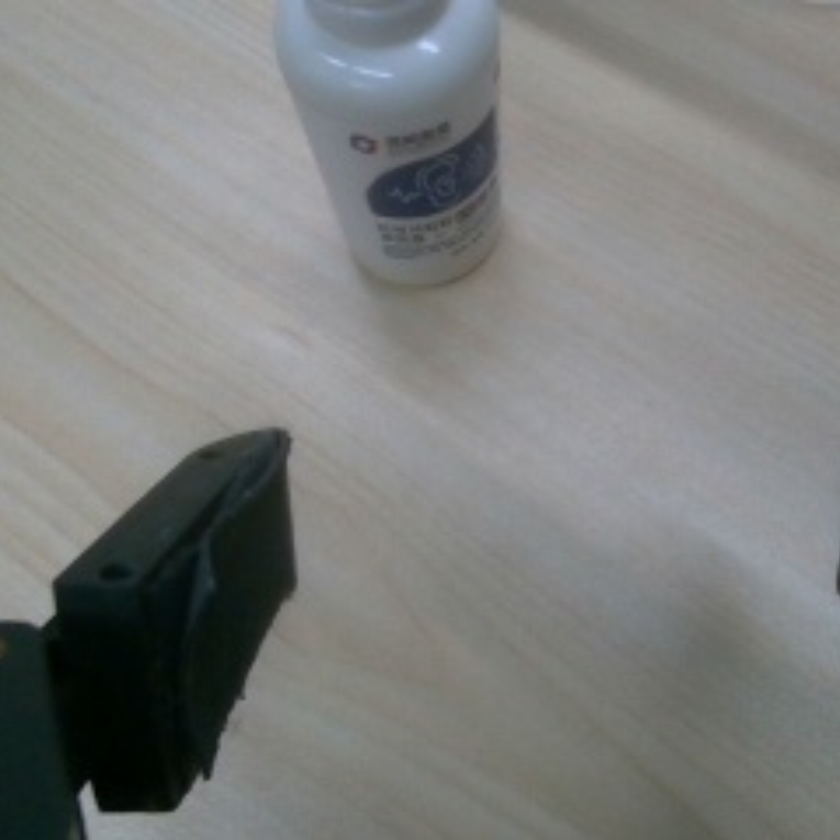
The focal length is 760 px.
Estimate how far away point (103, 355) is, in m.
0.141
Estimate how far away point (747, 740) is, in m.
0.120
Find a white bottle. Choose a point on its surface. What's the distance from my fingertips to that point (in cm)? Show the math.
Where the fingertips would meet: at (555, 464), depth ≈ 11.2 cm
White bottle: at (386, 61), depth ≈ 9.5 cm
Forward = object depth - fingertip depth = 9.5 - 11.2 = -1.7 cm
Right of the fingertips ≈ -2.2 cm
Down from the fingertips ≈ -5.1 cm
Distance = √(forward² + right² + down²) = √((-1.7)² + (-2.2)² + (-5.1)²) = 5.8 cm
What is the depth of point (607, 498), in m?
0.132
